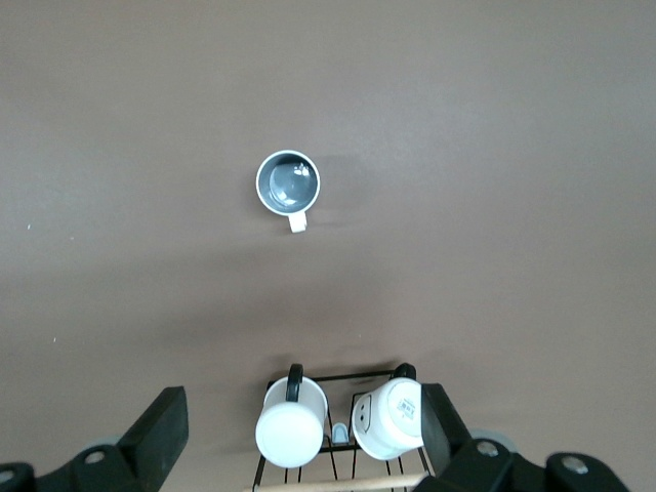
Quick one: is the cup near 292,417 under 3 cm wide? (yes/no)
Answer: No.
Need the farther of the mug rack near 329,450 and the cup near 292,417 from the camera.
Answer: mug rack
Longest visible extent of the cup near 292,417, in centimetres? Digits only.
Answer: 11.7
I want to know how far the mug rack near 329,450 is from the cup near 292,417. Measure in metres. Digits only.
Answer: 0.132
